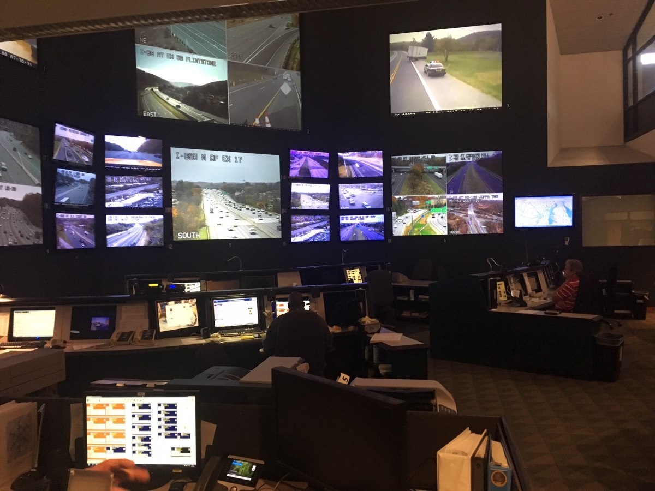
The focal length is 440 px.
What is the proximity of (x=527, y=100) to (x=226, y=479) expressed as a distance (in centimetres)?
910

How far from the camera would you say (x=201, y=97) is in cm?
762

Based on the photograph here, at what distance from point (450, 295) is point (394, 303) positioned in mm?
2745

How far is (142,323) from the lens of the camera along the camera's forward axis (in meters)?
4.29

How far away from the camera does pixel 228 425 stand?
6.17 feet

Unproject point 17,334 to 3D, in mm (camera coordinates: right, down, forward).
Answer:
(-2901, 829, 4137)

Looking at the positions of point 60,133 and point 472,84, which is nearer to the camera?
point 60,133

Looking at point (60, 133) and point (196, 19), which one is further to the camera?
point (60, 133)

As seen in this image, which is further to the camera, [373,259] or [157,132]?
[373,259]

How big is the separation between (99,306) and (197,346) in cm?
103

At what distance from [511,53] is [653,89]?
282 centimetres

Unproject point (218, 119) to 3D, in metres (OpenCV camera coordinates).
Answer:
(-1.93, -2.22, 7.79)

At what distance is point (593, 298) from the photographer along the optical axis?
5613mm

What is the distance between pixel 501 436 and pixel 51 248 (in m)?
5.84

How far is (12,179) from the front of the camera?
4988mm

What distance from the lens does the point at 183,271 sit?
752 cm

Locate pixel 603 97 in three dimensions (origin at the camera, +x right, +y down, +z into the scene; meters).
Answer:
(6.31, -3.38, 10.10)

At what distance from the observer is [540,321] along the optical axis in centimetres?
533

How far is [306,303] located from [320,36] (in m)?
6.30

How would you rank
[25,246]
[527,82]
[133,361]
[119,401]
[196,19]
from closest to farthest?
[119,401], [196,19], [133,361], [25,246], [527,82]

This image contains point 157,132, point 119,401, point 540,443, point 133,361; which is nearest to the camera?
point 119,401

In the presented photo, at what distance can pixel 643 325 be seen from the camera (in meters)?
7.77

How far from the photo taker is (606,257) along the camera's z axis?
29.5ft
